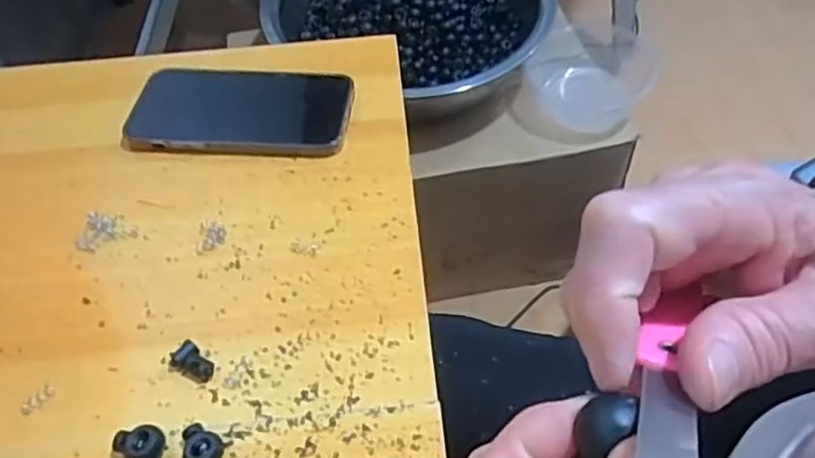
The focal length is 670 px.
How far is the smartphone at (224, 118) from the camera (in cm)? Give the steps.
Edge pixels: (132, 108), (349, 117)
Real size parallel to the image plane: about 15.1 cm
Apparent size = sqrt((349 - 132)^2 + (117 - 108)^2) = 217 px
Depth = focal length * real size / apparent size = 670 * 15.1 / 217 = 46.6 cm
